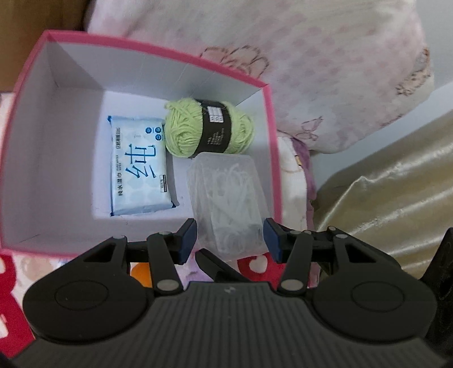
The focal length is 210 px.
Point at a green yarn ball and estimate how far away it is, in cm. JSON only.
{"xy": [183, 133], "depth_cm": 23.2}
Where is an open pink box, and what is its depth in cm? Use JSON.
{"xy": [158, 50], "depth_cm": 18.5}
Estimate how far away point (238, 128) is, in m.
0.265
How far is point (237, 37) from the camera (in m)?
0.202
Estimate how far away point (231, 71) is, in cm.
23.5
